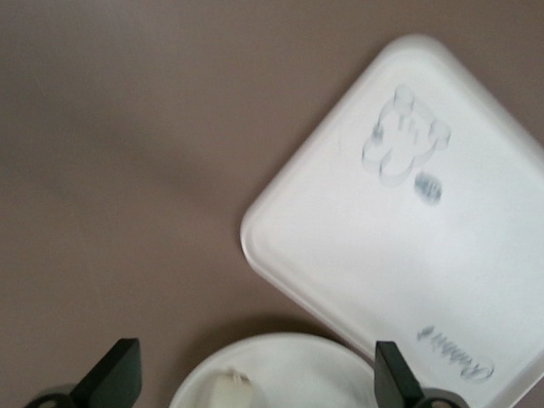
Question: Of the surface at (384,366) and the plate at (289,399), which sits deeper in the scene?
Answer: That's the plate at (289,399).

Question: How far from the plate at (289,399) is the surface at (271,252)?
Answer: I get 134 millimeters.

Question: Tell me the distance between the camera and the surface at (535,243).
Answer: The surface at (535,243) sits about 327 millimeters away.

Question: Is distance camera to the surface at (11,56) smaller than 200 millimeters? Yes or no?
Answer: no

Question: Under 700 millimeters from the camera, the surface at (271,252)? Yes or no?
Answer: yes

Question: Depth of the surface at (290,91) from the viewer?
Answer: The depth is 302 millimeters.

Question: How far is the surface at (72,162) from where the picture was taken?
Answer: It's 302 millimeters away.

